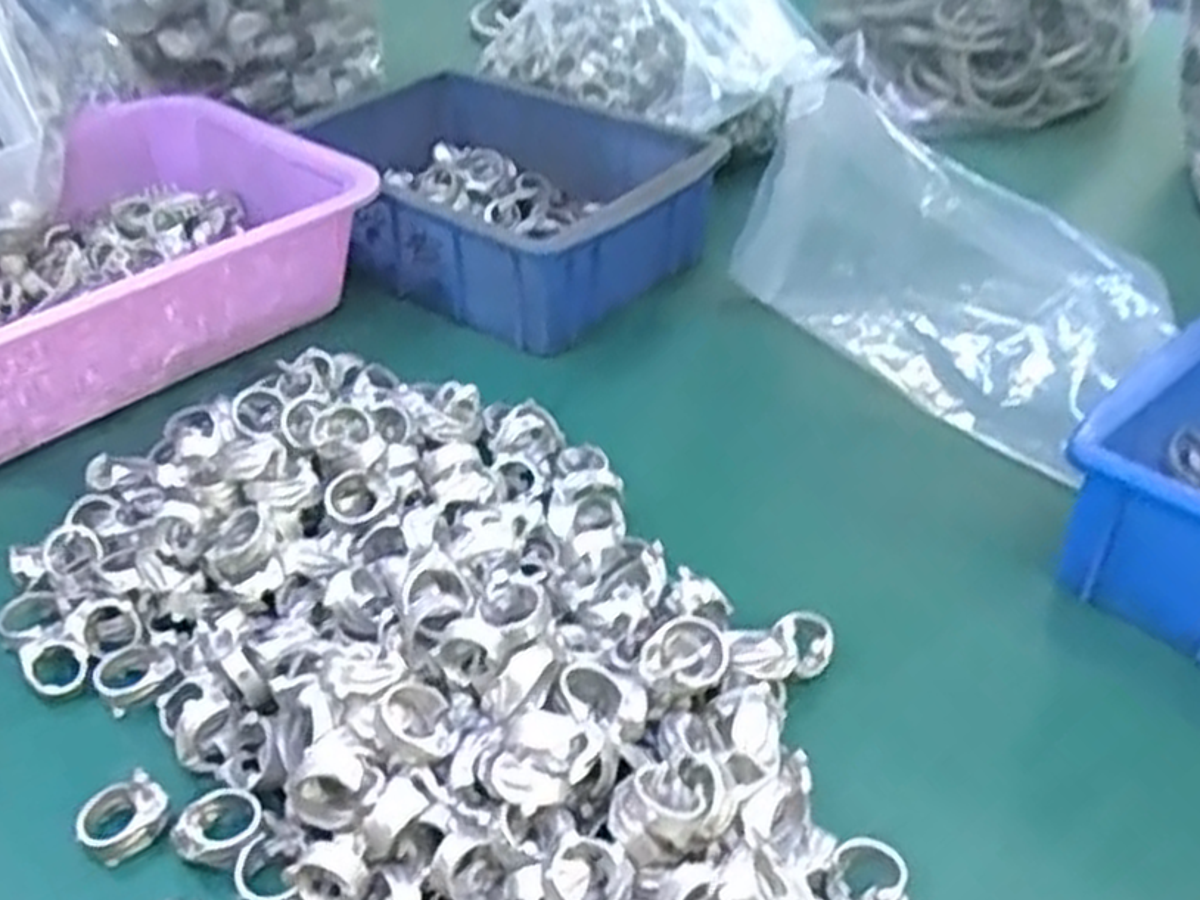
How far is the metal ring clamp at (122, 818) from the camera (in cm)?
39.1
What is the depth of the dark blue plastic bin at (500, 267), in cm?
70.8
